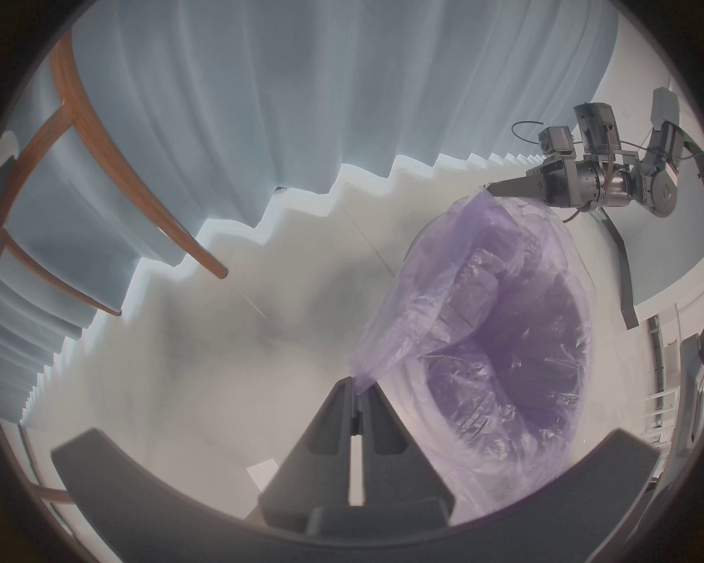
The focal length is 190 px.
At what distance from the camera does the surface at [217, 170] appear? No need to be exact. ~25 cm
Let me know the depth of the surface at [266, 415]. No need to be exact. ~26 cm
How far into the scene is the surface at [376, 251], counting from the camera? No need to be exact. ~41 cm
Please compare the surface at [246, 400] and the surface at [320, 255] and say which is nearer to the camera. The surface at [246, 400]
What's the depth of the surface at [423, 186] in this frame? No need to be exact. ~53 cm
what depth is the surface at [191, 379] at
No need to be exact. ~27 cm
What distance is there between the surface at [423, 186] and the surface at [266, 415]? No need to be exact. ~70 cm
